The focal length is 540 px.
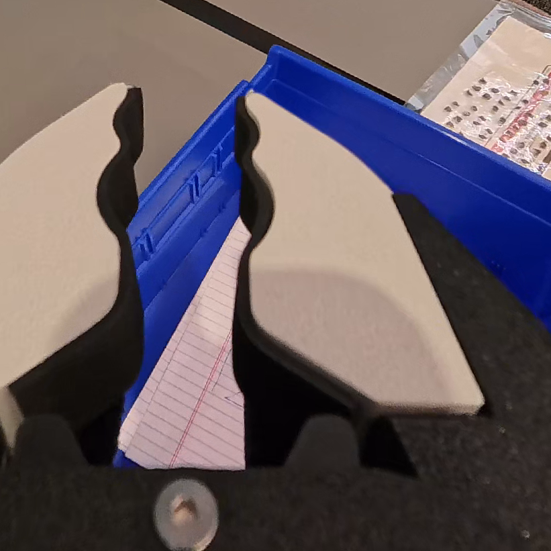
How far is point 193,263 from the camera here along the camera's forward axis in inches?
14.72

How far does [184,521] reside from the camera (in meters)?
0.06

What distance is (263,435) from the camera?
0.34 m

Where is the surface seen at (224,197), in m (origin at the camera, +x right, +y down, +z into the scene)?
(-0.039, -0.057, 0.379)

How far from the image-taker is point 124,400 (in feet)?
1.10

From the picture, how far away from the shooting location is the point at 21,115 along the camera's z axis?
15.59 inches

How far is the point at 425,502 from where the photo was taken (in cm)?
6.0

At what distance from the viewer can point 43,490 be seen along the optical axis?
5.4cm

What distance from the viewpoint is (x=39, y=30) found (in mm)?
425

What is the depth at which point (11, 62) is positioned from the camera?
1.346 ft
